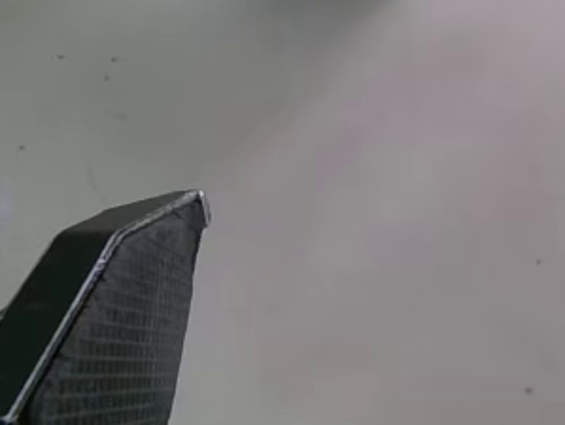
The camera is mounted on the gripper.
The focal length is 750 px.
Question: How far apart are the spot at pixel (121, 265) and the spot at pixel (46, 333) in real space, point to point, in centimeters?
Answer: Estimated: 1.2cm.

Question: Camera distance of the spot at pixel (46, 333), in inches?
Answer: 2.7in from the camera.

